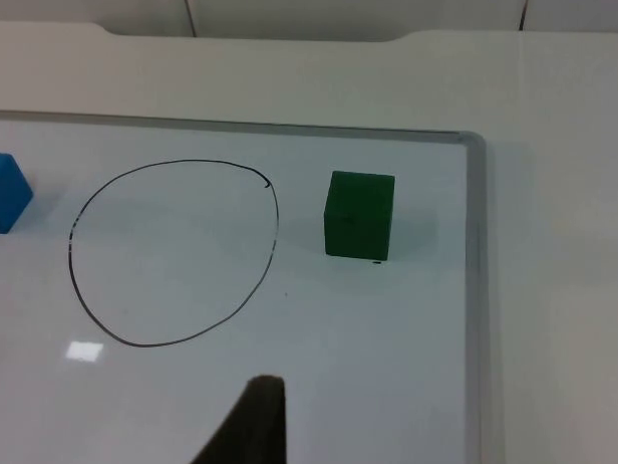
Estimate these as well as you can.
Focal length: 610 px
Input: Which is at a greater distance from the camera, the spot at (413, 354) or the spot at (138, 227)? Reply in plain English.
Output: The spot at (138, 227) is further away.
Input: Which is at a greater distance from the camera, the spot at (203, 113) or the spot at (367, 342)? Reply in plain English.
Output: The spot at (203, 113) is further away.
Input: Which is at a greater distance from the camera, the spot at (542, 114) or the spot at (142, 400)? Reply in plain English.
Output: The spot at (542, 114) is further away.
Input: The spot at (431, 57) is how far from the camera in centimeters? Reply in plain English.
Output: About 68.8 centimetres.
